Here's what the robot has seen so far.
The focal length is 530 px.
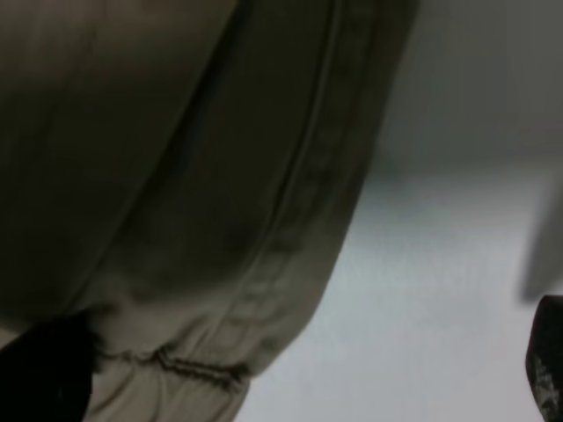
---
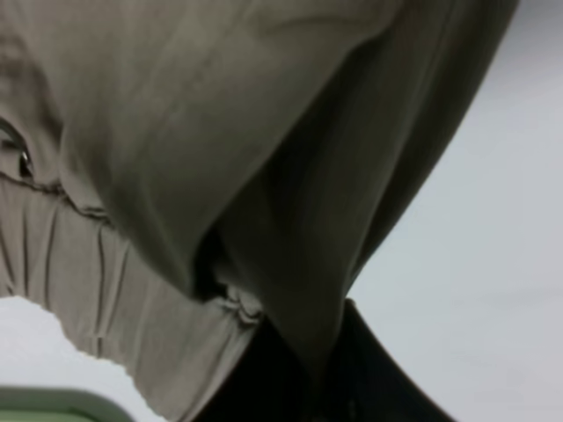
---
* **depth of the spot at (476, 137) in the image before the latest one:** 11.5 cm
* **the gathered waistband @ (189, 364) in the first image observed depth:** 13.5 cm
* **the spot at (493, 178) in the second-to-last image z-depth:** 12.0 cm
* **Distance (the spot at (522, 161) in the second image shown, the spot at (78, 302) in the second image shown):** 18.9 cm
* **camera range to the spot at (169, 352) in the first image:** 13.2 cm
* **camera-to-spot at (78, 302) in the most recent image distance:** 23.0 cm
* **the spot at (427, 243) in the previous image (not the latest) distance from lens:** 12.7 cm
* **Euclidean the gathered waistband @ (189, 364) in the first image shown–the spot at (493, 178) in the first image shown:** 8.5 cm
